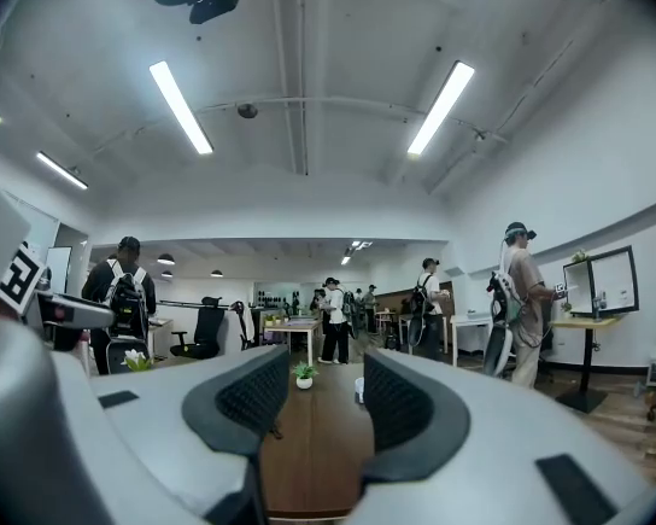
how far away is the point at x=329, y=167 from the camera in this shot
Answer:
307 cm or so.
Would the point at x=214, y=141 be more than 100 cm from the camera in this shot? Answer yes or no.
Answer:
yes
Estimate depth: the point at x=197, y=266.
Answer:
Its depth is about 521 cm.
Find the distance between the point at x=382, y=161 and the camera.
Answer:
Close to 287 cm.
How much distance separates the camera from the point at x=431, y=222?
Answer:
Maybe 309 cm.
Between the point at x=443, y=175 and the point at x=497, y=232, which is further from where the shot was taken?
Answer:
The point at x=443, y=175, I'd say.
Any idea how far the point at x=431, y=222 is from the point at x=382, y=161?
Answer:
My estimate is 144 cm.
